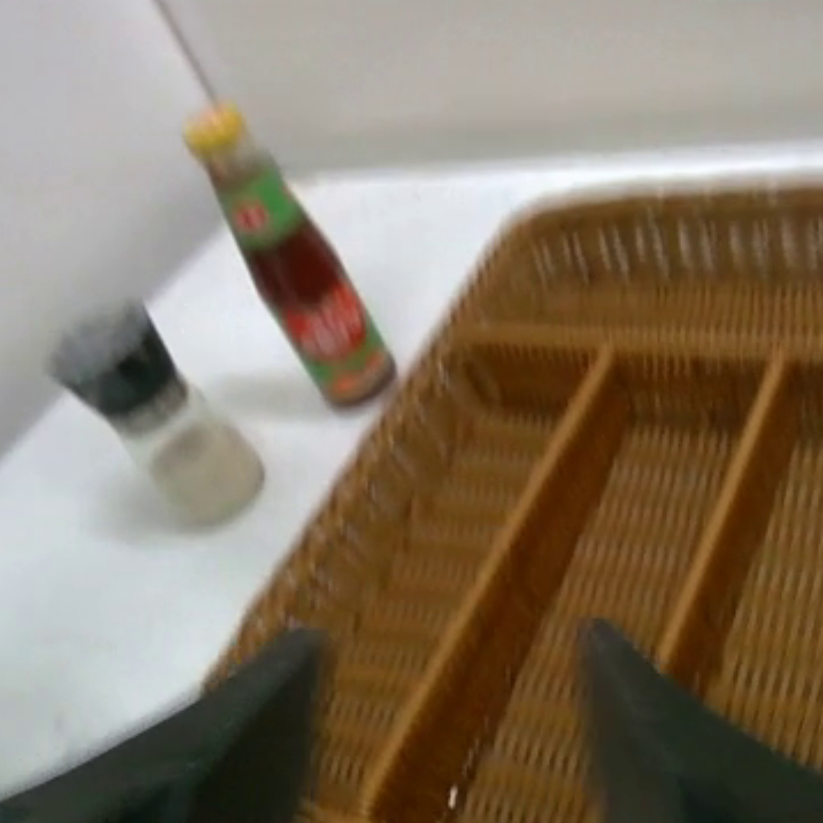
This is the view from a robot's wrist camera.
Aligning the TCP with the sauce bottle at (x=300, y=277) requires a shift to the left.
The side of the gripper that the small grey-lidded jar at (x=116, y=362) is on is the left.
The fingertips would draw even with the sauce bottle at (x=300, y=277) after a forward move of 357 mm.
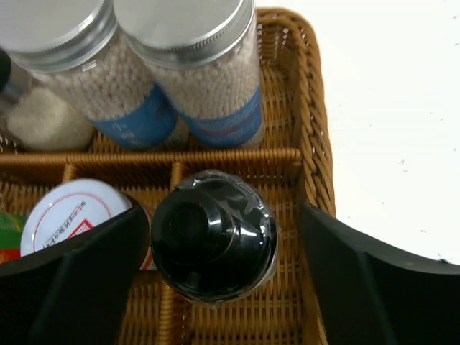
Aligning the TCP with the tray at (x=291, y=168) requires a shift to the right.
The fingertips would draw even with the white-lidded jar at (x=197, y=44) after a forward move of 26 mm.
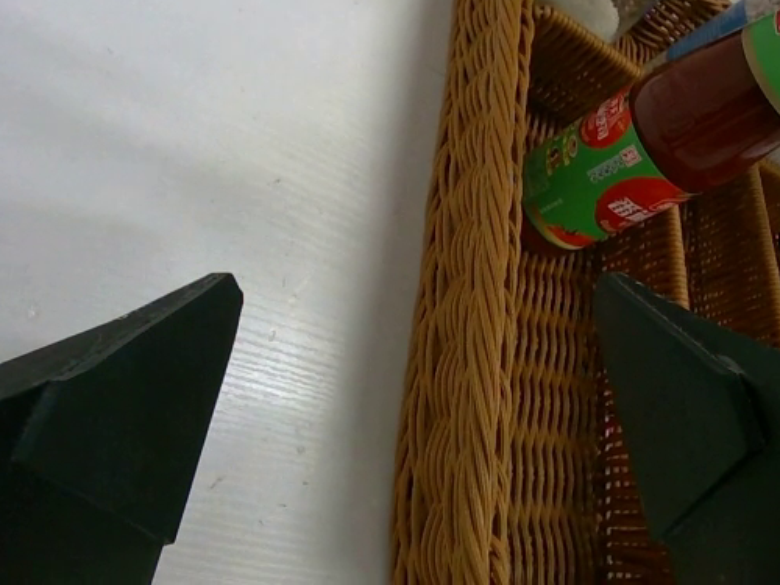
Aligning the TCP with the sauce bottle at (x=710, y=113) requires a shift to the right.
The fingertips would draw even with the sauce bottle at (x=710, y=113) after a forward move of 81 mm.
